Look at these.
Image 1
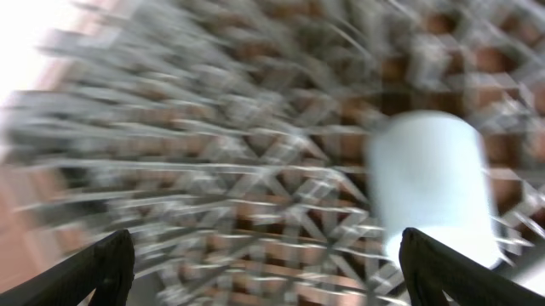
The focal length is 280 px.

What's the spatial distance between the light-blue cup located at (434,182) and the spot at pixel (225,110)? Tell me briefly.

Around 224mm.

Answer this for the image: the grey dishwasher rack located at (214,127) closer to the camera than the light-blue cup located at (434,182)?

Nope.

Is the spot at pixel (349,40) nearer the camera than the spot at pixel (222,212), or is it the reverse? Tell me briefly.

The spot at pixel (349,40) is nearer the lens.

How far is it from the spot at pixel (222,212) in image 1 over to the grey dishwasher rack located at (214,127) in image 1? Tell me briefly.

It's about 99mm.

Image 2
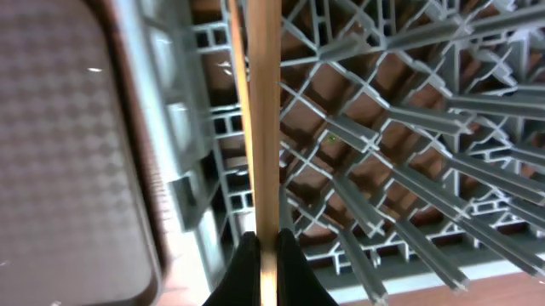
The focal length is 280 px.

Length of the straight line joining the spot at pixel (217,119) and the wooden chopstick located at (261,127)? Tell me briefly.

It's about 151mm.

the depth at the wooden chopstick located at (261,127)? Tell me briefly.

78mm from the camera.

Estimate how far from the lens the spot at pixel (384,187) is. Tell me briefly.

It's 240mm away.

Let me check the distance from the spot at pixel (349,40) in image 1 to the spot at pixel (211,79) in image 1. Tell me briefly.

Roughly 160mm.

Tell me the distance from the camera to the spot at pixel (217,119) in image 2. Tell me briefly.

About 223mm from the camera.

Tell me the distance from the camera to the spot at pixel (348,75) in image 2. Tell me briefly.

Its depth is about 216mm.

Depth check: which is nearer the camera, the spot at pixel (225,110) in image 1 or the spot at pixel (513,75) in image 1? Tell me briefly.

The spot at pixel (513,75) in image 1 is closest.

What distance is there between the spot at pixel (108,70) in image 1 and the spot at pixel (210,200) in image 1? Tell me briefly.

Estimated: 223mm.

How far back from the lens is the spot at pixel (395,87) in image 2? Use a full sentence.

The camera is 232mm from the spot at pixel (395,87) in image 2.

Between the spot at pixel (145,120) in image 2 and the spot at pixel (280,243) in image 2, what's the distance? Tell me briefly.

190mm or so.

